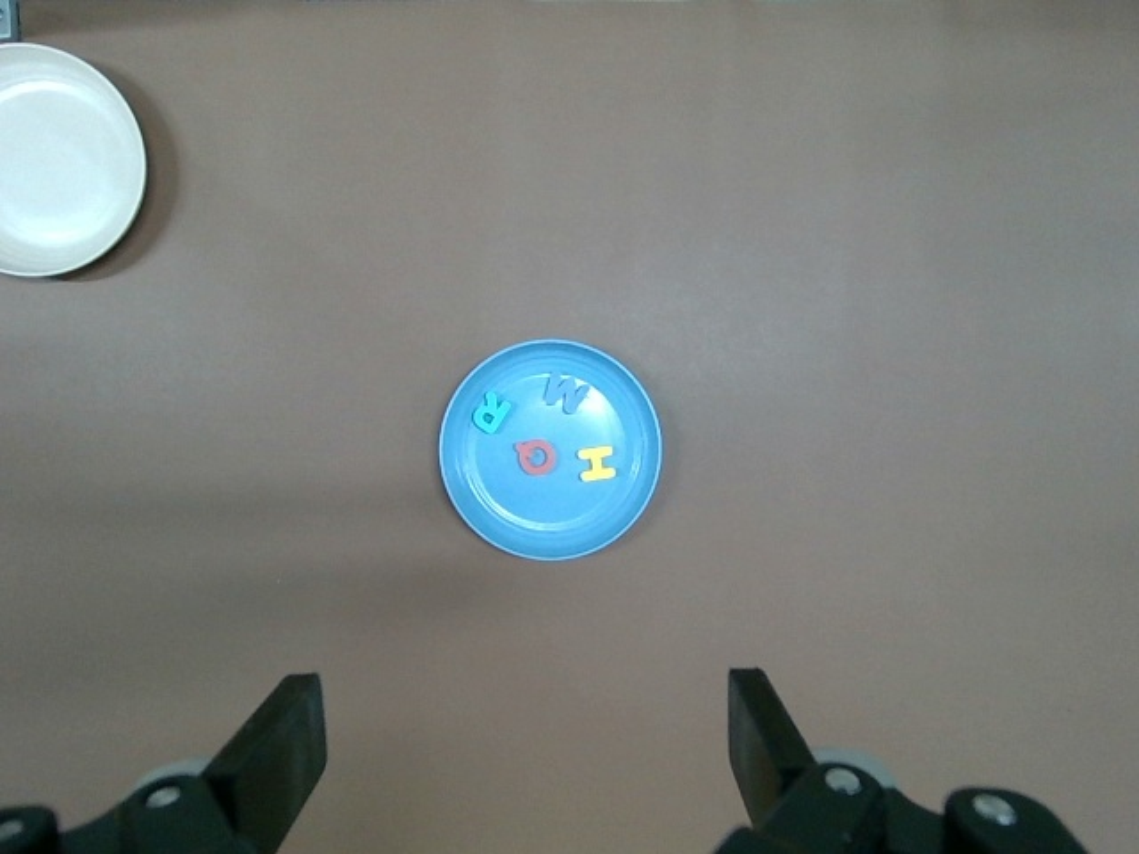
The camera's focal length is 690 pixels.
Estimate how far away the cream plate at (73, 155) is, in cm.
59.6
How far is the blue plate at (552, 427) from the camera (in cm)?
61.5
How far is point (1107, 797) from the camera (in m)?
0.663
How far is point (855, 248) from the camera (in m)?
0.633
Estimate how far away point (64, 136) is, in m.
0.612
